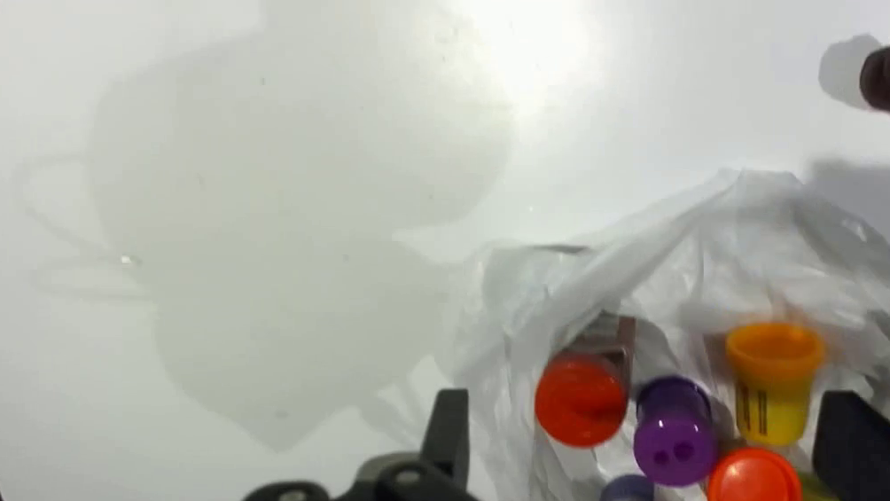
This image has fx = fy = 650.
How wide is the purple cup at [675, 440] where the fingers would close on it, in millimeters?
41 millimeters.
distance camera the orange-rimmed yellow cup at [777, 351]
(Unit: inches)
14.0 inches.
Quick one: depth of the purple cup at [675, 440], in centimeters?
35.5 centimeters.
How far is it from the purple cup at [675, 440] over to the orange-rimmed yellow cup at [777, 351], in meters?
0.075 meters.
